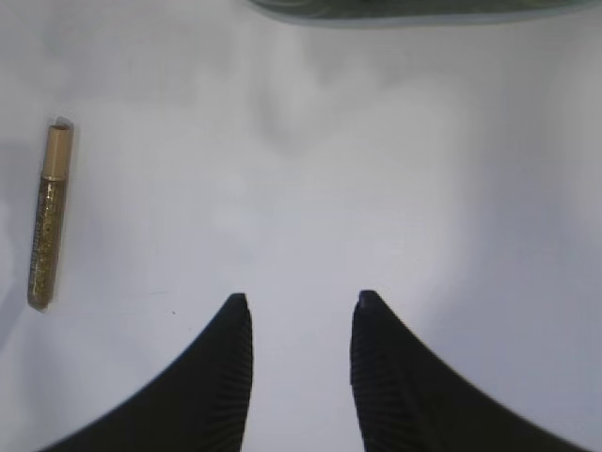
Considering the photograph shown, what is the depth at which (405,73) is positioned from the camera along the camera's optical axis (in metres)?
0.238

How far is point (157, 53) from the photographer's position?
0.265m

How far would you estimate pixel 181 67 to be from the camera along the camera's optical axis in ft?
0.865

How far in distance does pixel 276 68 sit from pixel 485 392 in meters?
0.222

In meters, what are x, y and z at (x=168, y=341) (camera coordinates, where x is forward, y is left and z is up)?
(0.314, 0.091, -0.090)

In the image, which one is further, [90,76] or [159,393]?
[90,76]

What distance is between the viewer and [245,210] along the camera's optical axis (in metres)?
0.277

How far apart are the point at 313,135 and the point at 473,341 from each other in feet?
0.490

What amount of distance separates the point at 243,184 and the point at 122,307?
126 mm

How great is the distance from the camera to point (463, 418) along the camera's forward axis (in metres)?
0.067

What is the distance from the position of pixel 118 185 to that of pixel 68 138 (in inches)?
1.65

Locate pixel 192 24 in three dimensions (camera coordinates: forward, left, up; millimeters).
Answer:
(256, 61, 102)

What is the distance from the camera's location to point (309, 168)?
262mm

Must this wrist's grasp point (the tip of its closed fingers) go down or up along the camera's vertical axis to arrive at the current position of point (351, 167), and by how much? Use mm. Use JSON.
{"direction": "up", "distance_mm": 49}

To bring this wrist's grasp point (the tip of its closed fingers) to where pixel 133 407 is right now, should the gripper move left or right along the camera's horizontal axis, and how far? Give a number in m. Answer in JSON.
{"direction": "left", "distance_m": 0.025}

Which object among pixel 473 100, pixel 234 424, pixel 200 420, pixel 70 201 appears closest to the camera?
pixel 200 420

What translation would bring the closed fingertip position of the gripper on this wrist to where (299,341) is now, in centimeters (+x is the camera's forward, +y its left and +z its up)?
(17.1, 0.1, -5.8)

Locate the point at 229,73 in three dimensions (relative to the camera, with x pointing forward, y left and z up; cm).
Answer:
(25.8, 4.1, 7.5)

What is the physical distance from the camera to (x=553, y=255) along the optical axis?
0.245 m

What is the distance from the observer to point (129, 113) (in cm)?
27.8

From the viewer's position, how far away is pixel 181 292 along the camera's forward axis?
302mm

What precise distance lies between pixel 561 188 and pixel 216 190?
18.8cm

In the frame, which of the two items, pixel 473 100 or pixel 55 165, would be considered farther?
pixel 55 165

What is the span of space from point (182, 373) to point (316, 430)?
0.257 m

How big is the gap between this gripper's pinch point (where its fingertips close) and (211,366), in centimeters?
4.2

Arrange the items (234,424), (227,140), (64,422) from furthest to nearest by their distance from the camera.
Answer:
(64,422)
(227,140)
(234,424)

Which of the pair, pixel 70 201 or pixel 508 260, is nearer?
pixel 508 260
